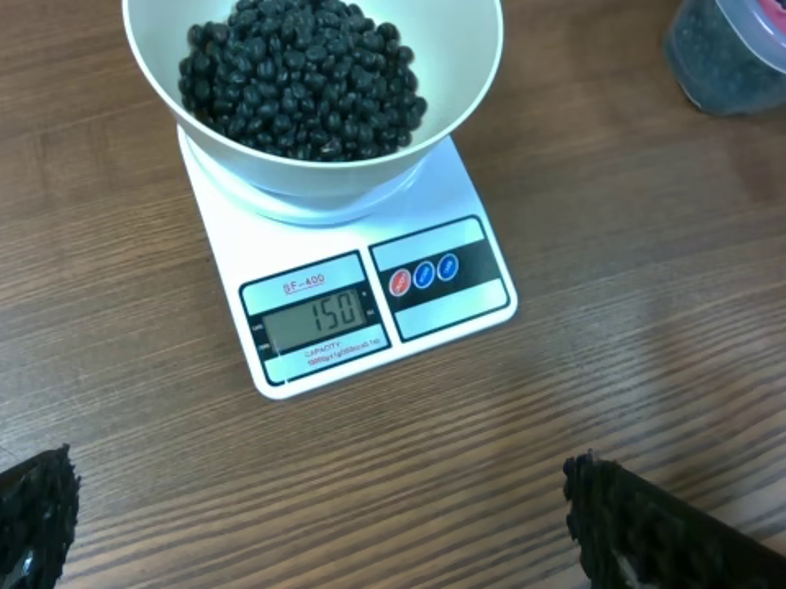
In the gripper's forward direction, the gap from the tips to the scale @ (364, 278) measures 0.190 metres.
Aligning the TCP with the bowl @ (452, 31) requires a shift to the right.
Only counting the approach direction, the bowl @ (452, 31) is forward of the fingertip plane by 0.237 metres.
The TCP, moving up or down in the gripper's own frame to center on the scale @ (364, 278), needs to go 0.045 metres down.
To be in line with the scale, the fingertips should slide 0.016 metres right.
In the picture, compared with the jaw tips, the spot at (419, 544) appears lower.
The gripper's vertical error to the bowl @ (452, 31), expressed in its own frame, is 0.075 metres up.
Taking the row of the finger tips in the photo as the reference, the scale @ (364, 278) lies above it.
